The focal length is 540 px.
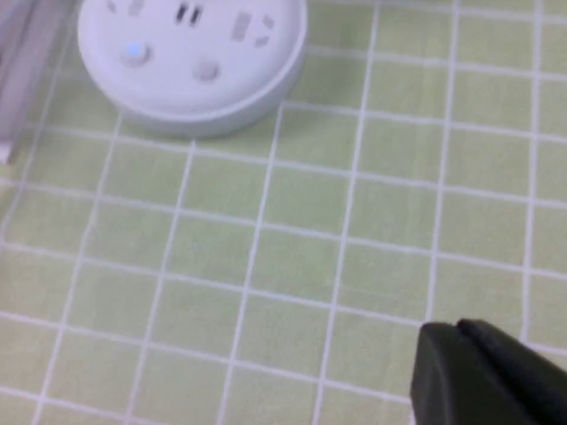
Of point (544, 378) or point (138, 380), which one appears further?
point (138, 380)

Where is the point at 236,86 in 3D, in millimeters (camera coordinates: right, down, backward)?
(-27, -71, -304)

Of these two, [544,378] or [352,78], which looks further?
[352,78]

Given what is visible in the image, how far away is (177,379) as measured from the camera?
286mm

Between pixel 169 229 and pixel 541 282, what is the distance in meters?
0.207

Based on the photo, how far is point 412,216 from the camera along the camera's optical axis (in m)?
0.313

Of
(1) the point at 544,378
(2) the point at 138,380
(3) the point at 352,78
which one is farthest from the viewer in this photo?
(3) the point at 352,78

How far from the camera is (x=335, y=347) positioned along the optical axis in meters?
0.293

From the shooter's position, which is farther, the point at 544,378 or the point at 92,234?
the point at 92,234

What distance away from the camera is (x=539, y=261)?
0.308 m

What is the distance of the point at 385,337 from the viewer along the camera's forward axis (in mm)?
295

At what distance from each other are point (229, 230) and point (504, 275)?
6.03 inches

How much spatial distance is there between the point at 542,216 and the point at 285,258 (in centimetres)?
14.6

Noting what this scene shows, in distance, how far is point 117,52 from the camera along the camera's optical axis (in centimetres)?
31.2

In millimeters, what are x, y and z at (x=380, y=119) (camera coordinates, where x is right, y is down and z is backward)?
(58, -56, -330)

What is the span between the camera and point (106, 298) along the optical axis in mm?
295

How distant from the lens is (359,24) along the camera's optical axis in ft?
1.152

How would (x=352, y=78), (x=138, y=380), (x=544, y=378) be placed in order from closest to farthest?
1. (x=544, y=378)
2. (x=138, y=380)
3. (x=352, y=78)

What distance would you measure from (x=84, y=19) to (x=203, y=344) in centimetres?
20.6

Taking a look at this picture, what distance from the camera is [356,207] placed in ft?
1.030

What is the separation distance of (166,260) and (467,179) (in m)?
0.179

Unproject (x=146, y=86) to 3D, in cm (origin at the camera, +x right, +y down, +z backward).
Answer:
(-7.8, -7.2, -30.5)

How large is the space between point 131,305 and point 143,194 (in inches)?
2.57
